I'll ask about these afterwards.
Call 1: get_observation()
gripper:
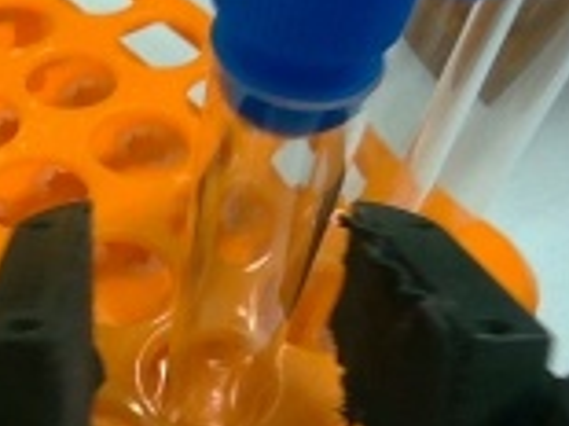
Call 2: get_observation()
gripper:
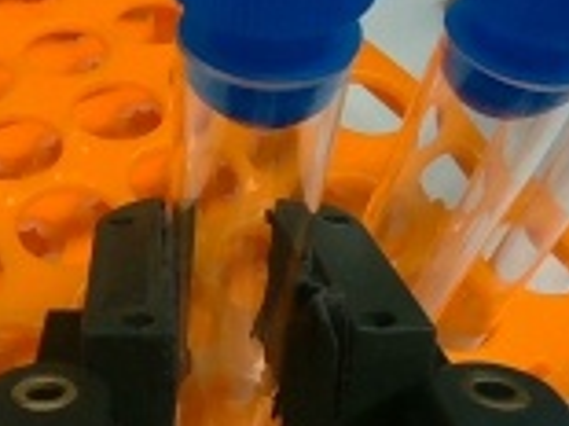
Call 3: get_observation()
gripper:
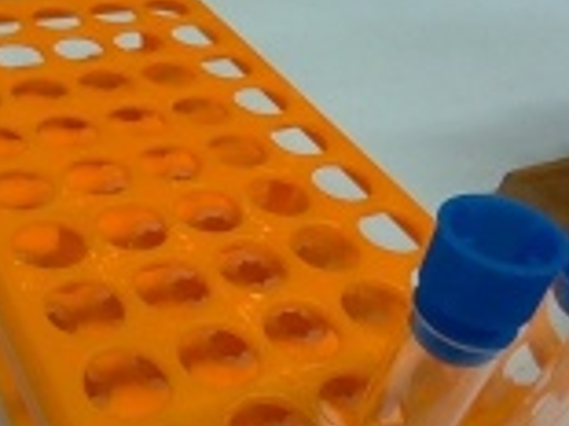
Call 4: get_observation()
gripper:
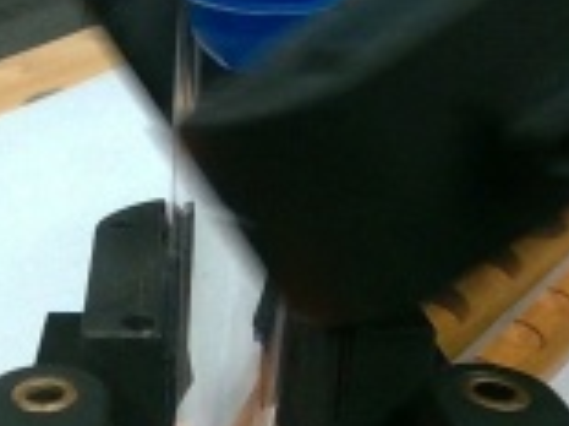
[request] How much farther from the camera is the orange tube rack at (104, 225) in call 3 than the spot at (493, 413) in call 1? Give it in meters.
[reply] 0.125 metres
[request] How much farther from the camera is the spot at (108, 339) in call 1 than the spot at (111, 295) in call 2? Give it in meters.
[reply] 0.038 metres
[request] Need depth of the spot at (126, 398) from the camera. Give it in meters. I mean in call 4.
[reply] ~0.076 metres
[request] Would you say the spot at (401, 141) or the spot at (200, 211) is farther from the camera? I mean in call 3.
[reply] the spot at (401, 141)
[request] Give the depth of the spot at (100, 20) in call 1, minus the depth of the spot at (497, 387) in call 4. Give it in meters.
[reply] 0.098 metres
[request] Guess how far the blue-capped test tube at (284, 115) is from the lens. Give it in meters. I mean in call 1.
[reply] ~0.066 metres
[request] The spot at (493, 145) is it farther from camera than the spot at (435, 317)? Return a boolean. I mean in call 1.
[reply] true
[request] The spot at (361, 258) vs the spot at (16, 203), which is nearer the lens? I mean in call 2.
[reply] the spot at (361, 258)
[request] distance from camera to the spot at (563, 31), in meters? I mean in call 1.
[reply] ~0.107 metres
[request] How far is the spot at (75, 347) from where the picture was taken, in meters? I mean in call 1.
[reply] ~0.074 metres
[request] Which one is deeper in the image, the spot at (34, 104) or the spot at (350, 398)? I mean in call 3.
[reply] the spot at (34, 104)
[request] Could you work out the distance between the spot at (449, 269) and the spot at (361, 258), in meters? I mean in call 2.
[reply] ~0.012 metres
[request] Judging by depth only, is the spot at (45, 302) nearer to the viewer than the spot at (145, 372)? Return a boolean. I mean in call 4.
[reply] false
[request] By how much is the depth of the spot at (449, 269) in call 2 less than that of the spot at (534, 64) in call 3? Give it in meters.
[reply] 0.356 metres
